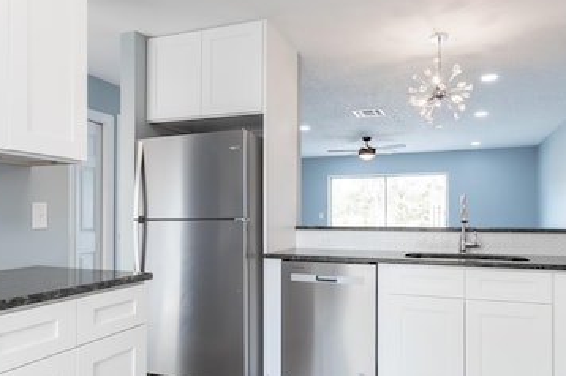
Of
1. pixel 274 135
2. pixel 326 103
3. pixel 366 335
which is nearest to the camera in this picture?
pixel 366 335

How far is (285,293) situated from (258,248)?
1.13 feet

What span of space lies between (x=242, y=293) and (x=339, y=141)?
545 cm

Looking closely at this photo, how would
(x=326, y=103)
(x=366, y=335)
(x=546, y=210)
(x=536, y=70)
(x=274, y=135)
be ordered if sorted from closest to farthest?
1. (x=366, y=335)
2. (x=274, y=135)
3. (x=536, y=70)
4. (x=326, y=103)
5. (x=546, y=210)

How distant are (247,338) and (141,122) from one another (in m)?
1.72

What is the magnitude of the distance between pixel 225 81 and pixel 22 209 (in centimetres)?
165

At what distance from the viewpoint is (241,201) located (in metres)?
2.93

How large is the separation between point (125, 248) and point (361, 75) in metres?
2.67

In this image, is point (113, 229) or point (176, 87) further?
point (113, 229)

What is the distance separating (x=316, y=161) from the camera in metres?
10.1

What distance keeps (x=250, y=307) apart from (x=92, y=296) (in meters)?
1.49

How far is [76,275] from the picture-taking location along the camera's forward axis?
5.80 ft

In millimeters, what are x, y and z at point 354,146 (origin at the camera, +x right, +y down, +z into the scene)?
(1328, -759, 8537)

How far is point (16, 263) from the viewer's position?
197 cm

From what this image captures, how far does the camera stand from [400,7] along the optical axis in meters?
2.97

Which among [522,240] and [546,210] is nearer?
[522,240]

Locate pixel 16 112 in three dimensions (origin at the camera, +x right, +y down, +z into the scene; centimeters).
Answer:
(-98, -27, 169)

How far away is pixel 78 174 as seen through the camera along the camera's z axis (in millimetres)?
4050

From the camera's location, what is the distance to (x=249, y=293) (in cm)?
295

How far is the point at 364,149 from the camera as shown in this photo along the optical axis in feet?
24.2

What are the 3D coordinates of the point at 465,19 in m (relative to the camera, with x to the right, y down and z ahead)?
(1.23, -1.13, 3.16)

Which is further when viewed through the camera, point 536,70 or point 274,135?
point 536,70

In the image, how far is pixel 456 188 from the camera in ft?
29.5
